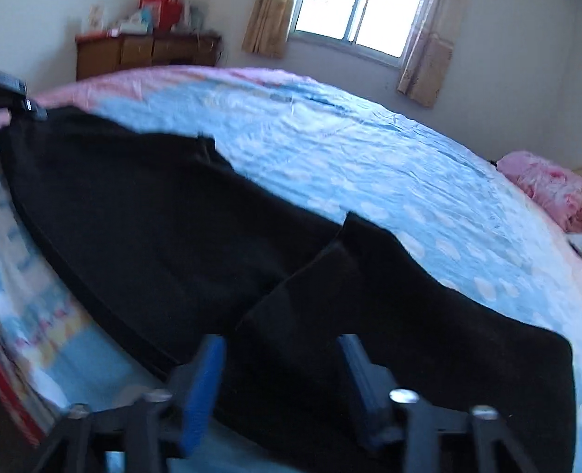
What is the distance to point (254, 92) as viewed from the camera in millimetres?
644

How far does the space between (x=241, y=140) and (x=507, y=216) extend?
21.18 inches

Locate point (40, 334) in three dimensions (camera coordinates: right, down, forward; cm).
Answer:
(-14.1, 5.1, 10.7)

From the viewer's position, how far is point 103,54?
1.286 meters

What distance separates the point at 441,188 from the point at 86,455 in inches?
20.44

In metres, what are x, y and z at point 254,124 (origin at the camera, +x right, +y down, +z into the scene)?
(-0.057, -0.183, 0.436)

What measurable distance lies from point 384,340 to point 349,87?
2312 millimetres

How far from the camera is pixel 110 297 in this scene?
0.132m

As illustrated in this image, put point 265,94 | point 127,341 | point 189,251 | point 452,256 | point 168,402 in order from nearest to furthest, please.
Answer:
1. point 168,402
2. point 127,341
3. point 189,251
4. point 452,256
5. point 265,94

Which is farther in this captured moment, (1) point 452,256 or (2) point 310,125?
(2) point 310,125

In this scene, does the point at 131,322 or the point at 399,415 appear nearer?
the point at 399,415

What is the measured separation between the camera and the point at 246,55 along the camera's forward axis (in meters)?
2.136

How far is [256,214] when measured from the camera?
0.661ft

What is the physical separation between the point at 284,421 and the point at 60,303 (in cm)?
14.4

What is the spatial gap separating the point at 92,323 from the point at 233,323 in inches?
3.23

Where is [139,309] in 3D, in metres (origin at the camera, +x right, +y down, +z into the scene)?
(-0.080, 0.037, 0.132)

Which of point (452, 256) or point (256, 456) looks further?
point (452, 256)

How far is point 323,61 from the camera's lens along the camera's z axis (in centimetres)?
200.1

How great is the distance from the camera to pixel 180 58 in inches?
72.53

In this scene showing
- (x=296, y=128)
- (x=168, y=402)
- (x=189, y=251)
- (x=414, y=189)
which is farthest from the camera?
(x=296, y=128)

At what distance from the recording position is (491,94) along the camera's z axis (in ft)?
5.215

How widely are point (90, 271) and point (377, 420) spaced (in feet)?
0.551

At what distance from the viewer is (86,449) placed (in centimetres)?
4.1
